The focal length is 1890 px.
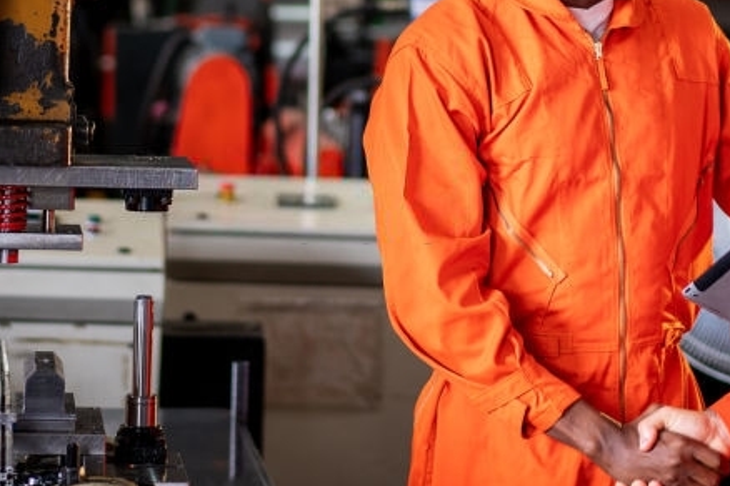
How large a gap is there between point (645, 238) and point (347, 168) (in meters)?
2.46

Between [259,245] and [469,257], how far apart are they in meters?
1.23

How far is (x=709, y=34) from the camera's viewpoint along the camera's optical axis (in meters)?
2.43

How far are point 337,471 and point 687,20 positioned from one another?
1292mm

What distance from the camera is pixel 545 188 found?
2.24 m

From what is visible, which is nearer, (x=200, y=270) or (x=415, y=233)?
(x=415, y=233)

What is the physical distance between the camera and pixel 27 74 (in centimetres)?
182

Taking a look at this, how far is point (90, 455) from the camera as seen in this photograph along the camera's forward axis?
6.42ft

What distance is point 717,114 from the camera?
242 centimetres

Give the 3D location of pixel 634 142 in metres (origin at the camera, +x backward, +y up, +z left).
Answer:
(-2.28, 0.12, -0.32)

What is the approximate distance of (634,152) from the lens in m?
2.28

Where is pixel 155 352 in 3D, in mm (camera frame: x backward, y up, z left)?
(-2972, -172, 330)

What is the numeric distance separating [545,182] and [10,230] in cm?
66

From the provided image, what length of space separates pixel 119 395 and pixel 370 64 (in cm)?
228

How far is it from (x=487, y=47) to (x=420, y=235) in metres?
0.25

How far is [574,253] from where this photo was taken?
2.25 metres

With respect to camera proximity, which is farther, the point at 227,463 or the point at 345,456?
the point at 345,456

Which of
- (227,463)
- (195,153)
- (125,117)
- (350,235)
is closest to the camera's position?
(227,463)

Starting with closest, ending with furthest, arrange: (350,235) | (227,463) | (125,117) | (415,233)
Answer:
(415,233)
(227,463)
(350,235)
(125,117)

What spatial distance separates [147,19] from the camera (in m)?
6.95

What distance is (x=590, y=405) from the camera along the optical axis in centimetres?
224

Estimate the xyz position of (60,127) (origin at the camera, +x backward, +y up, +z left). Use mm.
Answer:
(-1828, 113, 296)

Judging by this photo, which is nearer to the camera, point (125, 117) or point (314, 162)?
point (314, 162)
